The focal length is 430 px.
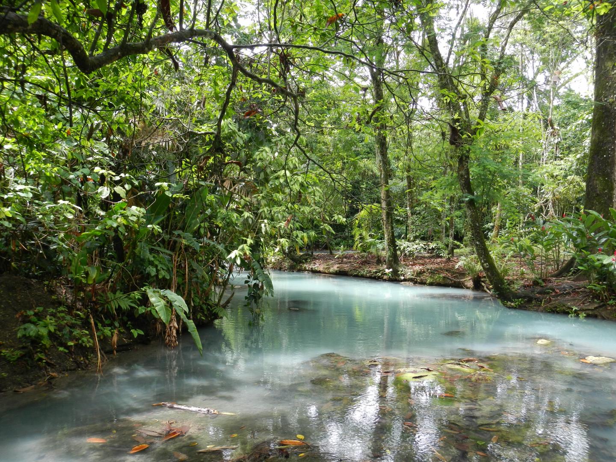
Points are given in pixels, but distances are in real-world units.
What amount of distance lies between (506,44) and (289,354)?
993 centimetres

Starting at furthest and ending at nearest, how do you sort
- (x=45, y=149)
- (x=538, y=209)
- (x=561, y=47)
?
(x=538, y=209)
(x=561, y=47)
(x=45, y=149)

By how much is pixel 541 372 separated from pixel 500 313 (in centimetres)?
390

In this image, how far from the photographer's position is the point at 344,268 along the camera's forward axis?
15445mm

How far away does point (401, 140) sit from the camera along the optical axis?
12867 millimetres

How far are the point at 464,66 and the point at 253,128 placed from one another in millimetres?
3705

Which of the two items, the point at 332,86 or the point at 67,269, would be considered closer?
the point at 67,269

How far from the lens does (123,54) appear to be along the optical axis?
6.74 feet

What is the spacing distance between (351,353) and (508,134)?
20.1 ft

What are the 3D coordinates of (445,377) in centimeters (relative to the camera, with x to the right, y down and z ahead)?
(139, 149, 434)

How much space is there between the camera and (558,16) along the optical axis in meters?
6.52

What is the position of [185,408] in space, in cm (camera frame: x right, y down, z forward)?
(-102, 149, 359)

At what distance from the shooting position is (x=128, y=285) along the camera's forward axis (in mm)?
5340

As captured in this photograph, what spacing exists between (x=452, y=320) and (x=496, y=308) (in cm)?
172

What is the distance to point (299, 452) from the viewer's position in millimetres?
2795

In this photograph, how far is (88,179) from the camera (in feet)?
15.5

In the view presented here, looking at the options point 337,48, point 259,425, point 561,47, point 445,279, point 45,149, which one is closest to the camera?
point 259,425

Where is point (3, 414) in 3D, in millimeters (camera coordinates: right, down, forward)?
(-2447, 1471, 3441)

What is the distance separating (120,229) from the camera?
155 inches

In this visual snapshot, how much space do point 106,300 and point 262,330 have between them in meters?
2.64

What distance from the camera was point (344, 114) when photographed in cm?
938

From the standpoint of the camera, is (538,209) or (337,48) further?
(538,209)

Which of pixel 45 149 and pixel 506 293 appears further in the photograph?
pixel 506 293
